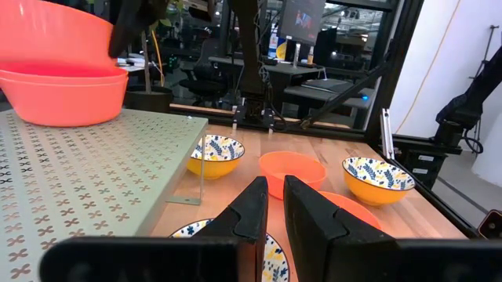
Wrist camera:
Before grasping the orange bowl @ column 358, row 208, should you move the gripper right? Yes
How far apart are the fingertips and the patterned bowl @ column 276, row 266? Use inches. 6.2 inches.
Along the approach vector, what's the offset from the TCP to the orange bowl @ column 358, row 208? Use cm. It's 20.4 centimeters.
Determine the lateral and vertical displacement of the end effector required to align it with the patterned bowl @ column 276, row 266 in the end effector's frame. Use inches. It's 0.4 inches right and 5.2 inches down in the gripper's frame.
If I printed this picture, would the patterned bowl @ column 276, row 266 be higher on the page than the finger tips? No.
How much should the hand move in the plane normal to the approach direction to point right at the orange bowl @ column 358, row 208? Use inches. To line the gripper up with the orange bowl @ column 358, row 208 in its own frame, it should move 5.3 inches right and 5.9 inches down.
